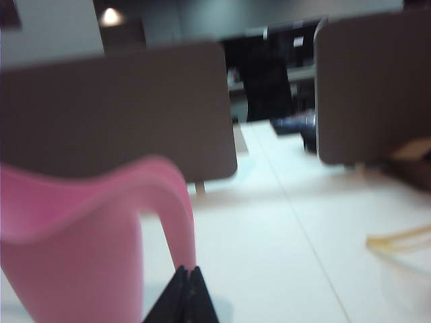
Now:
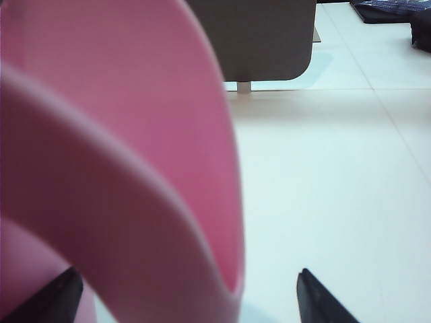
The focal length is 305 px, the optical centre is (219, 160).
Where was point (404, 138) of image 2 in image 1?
[291, 206]
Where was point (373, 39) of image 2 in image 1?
[282, 148]
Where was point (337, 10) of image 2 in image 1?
[261, 128]
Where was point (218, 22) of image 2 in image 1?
[179, 150]
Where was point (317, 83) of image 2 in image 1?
[245, 179]
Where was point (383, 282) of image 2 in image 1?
[272, 271]
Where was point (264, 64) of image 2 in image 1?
[210, 171]
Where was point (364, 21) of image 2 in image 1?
[278, 133]
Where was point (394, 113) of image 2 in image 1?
[288, 193]
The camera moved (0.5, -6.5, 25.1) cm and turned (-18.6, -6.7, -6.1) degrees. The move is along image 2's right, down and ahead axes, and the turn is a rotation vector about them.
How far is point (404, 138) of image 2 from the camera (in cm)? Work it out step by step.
In image 1: (291, 206)
Lens distortion: small
Corrected for the turn = (291, 206) rotated by (18.6, 6.7, 6.1) degrees = (330, 116)
Disparity in x = 330 - 404 = -74 px
Pixels from centre = 330 - 219 = 111 px
Depth = (focal length * move right - pixels from centre * move ahead) / disparity = (305 * 0.5 - 111 * 25.1) / (-74) = (152.5 - 2786.1) / (-74) = -2633.6 / (-74) = 35.6 cm
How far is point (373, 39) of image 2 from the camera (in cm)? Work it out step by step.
In image 1: (282, 148)
Lens distortion: small
Corrected for the turn = (282, 148) rotated by (18.6, 6.7, 6.1) degrees = (333, 51)
Disparity in x = 333 - 373 = -40 px
Pixels from centre = 333 - 219 = 114 px
Depth = (focal length * move right - pixels from centre * move ahead) / disparity = (305 * 0.5 - 114 * 25.1) / (-40) = (152.5 - 2861.4) / (-40) = -2708.9 / (-40) = 67.7 cm
